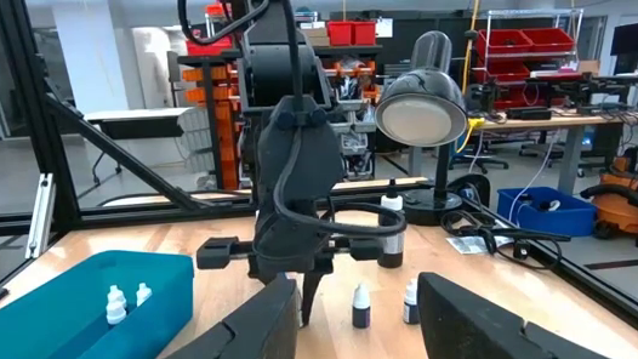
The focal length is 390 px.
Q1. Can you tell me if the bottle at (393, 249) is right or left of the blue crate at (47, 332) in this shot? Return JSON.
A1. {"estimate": "right"}

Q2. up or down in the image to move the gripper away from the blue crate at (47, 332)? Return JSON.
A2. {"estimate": "up"}

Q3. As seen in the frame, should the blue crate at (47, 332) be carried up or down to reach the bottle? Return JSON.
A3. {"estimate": "up"}

